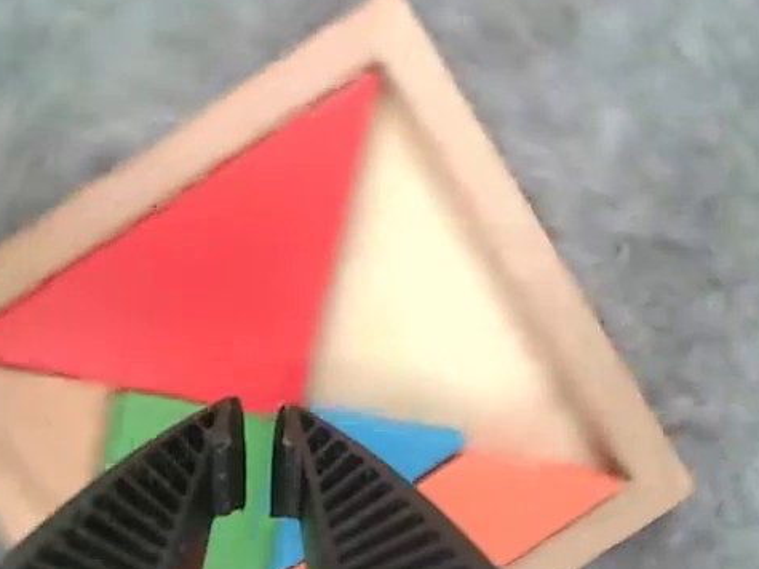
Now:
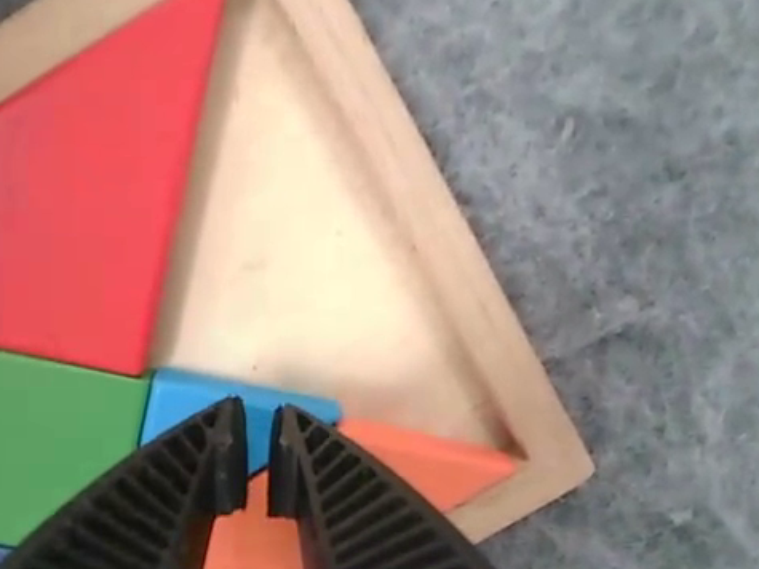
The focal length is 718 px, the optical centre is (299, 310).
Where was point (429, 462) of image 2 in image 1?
[542, 485]
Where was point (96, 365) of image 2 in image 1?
hidden
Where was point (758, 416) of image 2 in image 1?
out of view
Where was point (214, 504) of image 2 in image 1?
on the gripper
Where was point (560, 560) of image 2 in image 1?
out of view
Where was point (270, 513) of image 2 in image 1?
on the gripper
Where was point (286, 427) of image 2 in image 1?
on the gripper
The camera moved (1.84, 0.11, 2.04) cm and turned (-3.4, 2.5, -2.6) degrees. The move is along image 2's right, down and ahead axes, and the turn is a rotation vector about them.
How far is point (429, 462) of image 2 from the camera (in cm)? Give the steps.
In image 1: (542, 485)
Lens distortion: small
Without the rotation = (542, 485) rotated by (3.4, -2.5, 2.6) degrees = (498, 448)
Shift in x = 498 - 429 = 69 px
Pixels from centre = 498 - 299 = 199 px
Depth = (focal length * move right - pixels from centre * move ahead) / shift = (718 * 1.84 - 199 * 2.04) / 69 = (1321.12 - 405.96) / 69 = 915.16 / 69 = 13.3 cm
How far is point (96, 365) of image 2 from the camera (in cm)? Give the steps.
In image 1: hidden, so can't triangulate
Estimated depth ≈ 12.5 cm
